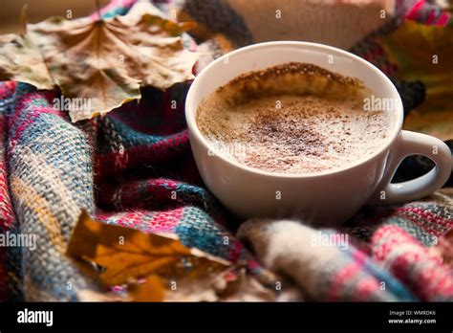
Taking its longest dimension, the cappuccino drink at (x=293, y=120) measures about 0.09 meters.
